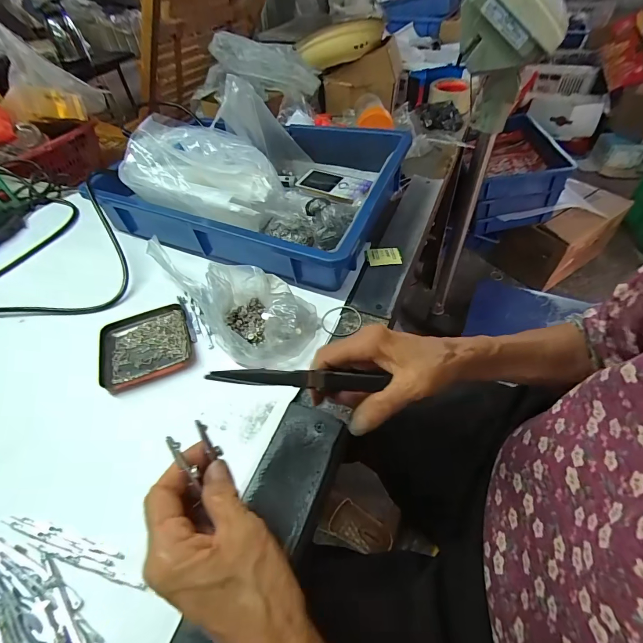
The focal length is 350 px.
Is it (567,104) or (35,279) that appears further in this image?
(567,104)

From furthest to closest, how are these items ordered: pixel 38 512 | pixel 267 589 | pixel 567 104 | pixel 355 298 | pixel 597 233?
pixel 567 104, pixel 597 233, pixel 355 298, pixel 38 512, pixel 267 589

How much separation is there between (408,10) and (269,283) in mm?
1458

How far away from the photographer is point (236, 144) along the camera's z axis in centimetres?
47.7

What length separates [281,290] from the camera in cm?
41.8

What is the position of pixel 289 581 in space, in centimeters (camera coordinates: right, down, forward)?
(-1.6, 13.3, 18.0)

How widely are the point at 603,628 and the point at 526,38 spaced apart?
2.230 feet

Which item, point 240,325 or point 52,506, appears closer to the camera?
point 52,506

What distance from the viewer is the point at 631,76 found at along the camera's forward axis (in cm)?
185.9

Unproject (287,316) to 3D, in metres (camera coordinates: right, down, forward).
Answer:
(-0.038, -0.006, 0.398)

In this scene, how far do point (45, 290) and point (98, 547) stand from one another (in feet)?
1.459

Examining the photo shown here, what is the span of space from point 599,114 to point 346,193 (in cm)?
230.6

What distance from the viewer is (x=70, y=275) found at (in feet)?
1.960

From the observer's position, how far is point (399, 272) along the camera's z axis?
46.2 centimetres

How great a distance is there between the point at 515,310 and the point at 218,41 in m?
1.144

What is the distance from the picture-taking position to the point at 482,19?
0.539 m

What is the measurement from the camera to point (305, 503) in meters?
0.280

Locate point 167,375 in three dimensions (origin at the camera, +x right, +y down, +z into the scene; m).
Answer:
(-0.166, 0.058, 0.381)

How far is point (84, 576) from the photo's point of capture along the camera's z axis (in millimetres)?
265

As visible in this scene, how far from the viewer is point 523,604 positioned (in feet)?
0.787

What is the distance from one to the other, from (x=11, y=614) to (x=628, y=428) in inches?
16.41

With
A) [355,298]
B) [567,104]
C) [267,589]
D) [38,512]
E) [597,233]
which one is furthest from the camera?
[567,104]

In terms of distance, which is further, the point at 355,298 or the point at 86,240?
the point at 86,240
